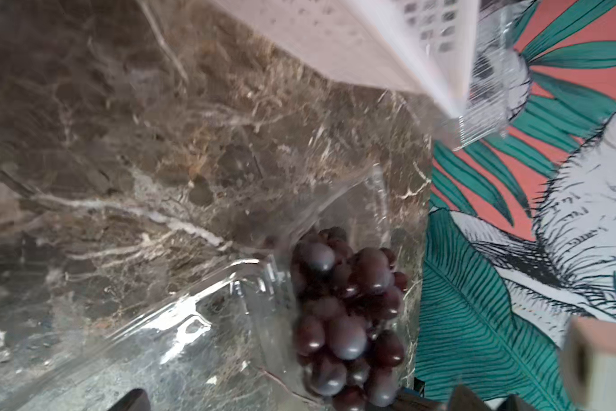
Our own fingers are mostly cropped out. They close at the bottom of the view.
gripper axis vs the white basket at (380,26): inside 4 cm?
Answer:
nope
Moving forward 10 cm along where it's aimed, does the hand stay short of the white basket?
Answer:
nope
